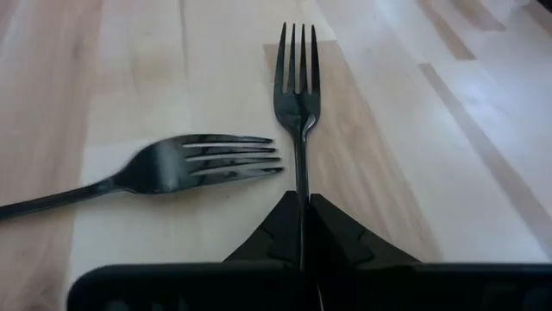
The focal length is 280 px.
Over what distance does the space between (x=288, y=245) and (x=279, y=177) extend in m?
0.042

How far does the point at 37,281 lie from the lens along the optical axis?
80 millimetres

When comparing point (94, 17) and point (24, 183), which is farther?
point (94, 17)

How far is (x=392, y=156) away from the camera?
0.112 metres

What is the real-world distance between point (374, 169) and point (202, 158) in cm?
6.5

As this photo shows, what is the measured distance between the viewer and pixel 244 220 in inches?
3.71

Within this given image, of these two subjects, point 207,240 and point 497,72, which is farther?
point 497,72

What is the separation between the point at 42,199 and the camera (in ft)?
0.285

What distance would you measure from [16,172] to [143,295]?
0.298ft

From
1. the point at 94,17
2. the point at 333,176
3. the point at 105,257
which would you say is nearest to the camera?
the point at 105,257

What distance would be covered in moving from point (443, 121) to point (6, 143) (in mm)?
171

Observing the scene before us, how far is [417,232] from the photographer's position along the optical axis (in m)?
0.098

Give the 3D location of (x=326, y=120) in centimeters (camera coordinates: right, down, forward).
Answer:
(2.0, -1.6, 11.7)

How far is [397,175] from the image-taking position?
108 millimetres

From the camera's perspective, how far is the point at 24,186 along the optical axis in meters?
0.091

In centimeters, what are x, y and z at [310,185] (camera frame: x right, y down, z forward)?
(1.2, 1.0, 10.2)

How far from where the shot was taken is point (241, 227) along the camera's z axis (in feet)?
0.305
